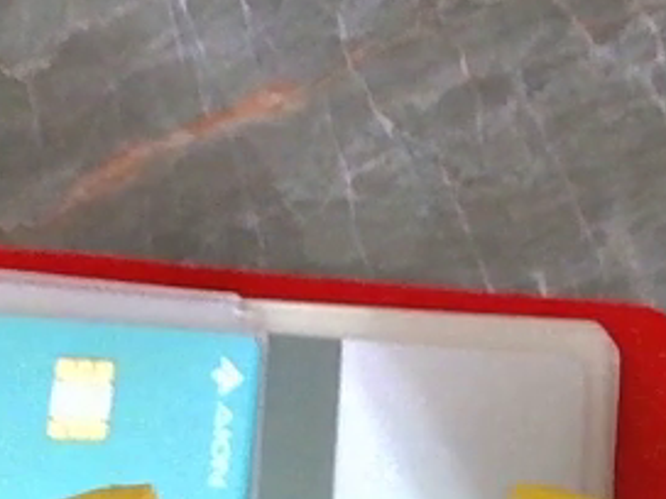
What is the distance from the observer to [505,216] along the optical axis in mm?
146

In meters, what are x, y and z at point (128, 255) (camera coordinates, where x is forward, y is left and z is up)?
(0.176, 0.037, -0.001)

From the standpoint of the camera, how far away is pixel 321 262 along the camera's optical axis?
0.16 metres

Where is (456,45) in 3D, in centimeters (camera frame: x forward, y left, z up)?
(15.2, -2.0, 3.3)

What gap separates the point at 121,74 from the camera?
18.1 centimetres

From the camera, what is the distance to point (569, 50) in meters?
0.14

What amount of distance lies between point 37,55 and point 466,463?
0.12 metres

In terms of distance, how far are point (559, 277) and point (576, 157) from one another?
0.71 inches

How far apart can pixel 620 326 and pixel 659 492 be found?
0.02 metres

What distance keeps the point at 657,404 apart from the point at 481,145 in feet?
0.15

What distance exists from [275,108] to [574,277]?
0.06 metres

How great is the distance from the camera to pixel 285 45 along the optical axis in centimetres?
16.5

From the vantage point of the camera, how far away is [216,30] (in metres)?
0.17

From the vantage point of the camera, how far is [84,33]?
18.6cm

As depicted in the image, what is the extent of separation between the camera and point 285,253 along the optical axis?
0.16m

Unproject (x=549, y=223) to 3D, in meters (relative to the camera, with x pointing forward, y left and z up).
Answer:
(0.143, -0.032, 0.004)

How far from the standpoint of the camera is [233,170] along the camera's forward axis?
16.8 cm
